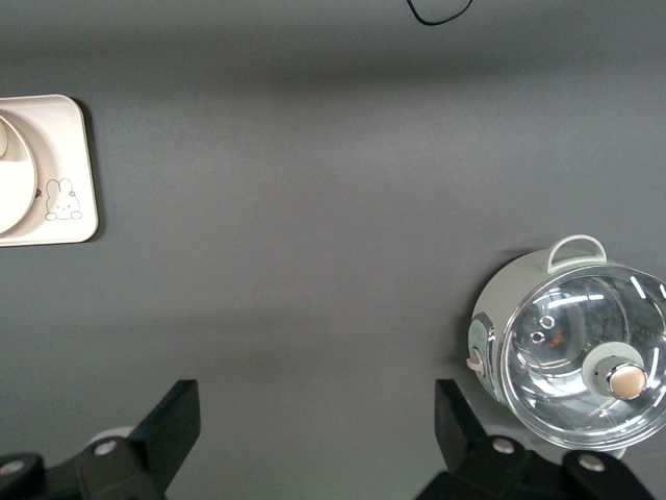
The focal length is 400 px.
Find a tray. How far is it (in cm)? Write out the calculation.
Location: (76, 155)
Edges: (42, 96), (50, 244)
Apparent size = sqrt((50 - 42)**2 + (244 - 96)**2) = 148 px
Physical size ~ 22.4 cm
Distance from the camera = focal length * physical size / apparent size = 400 * 22.4 / 148 = 60.5 cm
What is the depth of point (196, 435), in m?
0.153
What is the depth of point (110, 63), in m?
0.594
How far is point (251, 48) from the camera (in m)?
0.584
